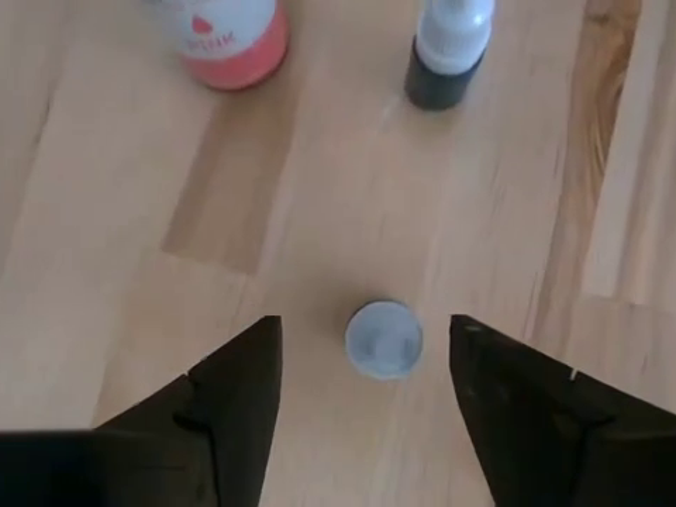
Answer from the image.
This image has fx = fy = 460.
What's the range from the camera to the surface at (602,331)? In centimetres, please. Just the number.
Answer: 13.1
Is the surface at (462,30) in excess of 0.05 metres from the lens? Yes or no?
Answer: Yes.
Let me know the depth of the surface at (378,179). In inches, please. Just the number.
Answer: 5.5
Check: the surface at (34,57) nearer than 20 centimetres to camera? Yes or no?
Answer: Yes.
